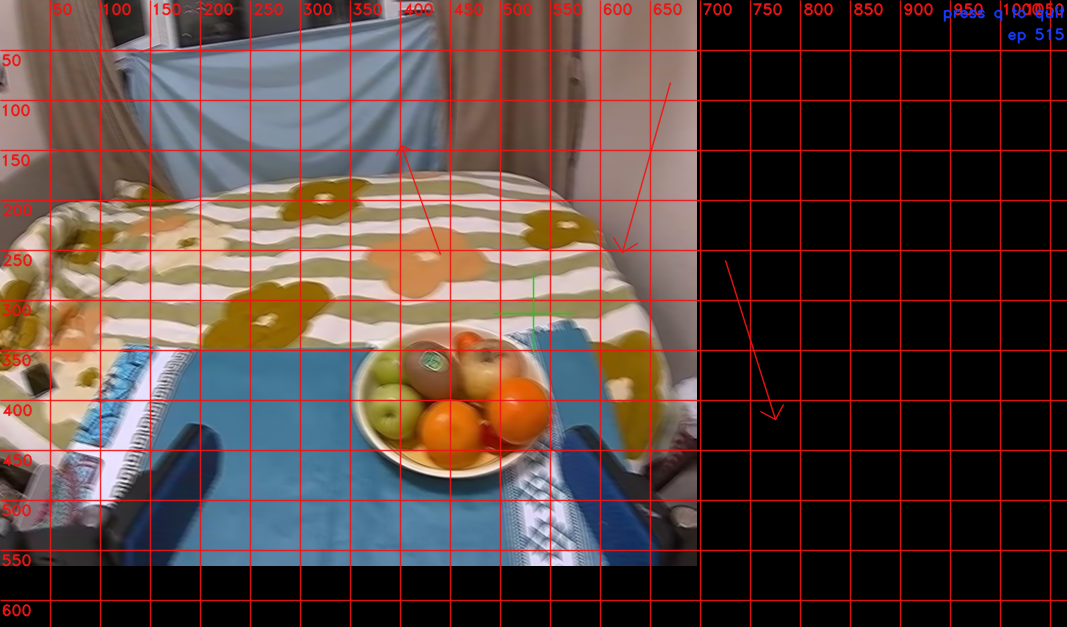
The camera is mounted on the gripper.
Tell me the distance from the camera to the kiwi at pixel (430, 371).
roughly 14.2 in
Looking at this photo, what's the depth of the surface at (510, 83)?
roughly 50.8 in
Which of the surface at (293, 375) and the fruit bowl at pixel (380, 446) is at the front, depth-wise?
the fruit bowl at pixel (380, 446)
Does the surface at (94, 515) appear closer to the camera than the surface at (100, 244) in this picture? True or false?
true
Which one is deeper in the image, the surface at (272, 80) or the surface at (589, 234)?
the surface at (272, 80)
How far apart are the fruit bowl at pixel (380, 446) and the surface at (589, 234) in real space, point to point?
roughly 35.5 in
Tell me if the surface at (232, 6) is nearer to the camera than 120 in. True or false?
true
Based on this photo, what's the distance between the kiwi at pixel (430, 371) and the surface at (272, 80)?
roughly 58.5 in
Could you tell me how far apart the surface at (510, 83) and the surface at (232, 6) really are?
roughly 45.3 in
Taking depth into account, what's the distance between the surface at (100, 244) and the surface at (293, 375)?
roughly 43.5 in
